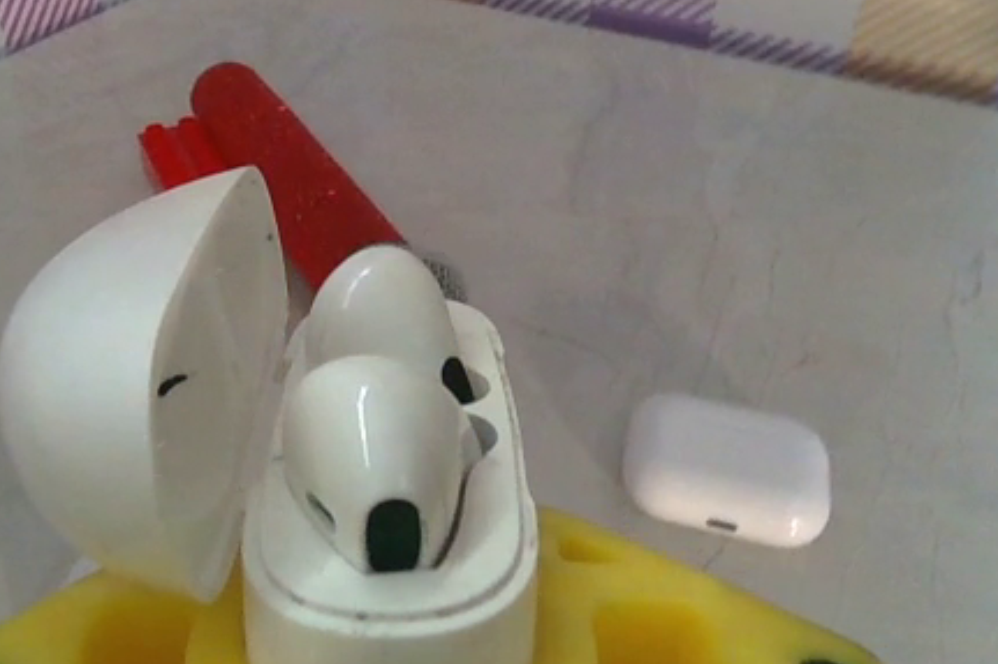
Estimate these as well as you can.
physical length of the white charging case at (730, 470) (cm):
5.9
